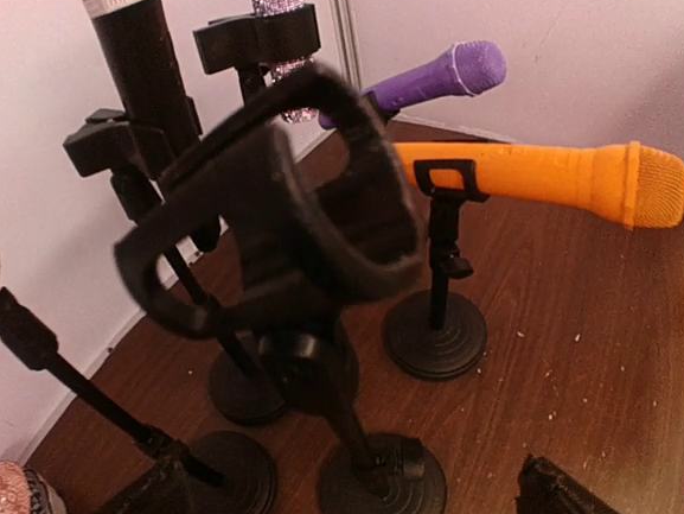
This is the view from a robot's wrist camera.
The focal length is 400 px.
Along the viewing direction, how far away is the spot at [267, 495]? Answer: 12.5 in
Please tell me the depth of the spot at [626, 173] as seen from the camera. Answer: 6.6 in
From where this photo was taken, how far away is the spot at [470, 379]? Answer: 15.1 in
